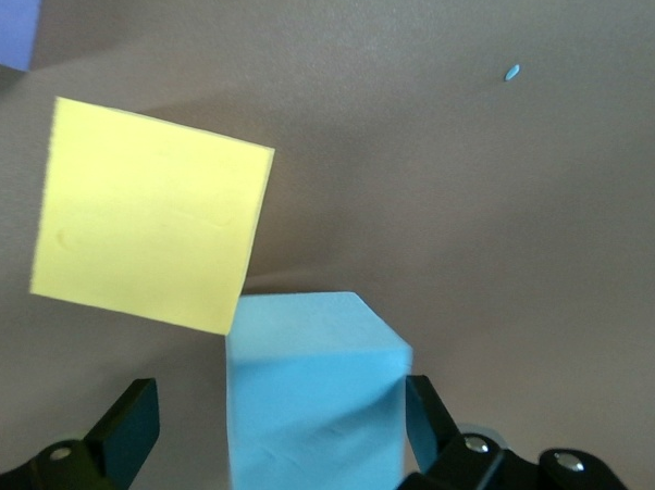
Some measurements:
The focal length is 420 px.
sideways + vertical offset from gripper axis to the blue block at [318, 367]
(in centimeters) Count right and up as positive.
1.3, 1.8

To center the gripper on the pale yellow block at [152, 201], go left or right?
left

